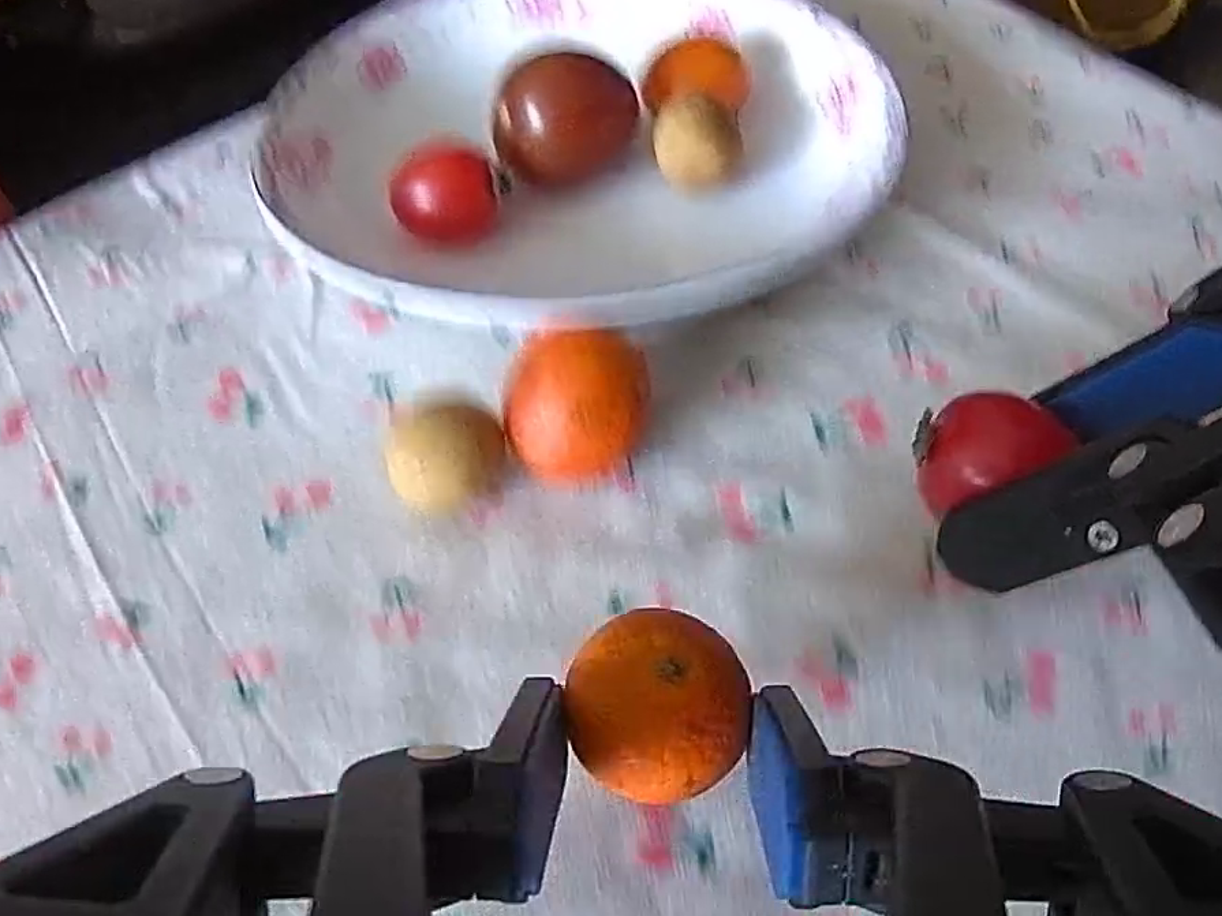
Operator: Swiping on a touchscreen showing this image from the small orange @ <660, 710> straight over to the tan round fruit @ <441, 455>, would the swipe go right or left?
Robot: left
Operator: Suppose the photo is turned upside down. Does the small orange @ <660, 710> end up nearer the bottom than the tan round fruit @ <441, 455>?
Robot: no
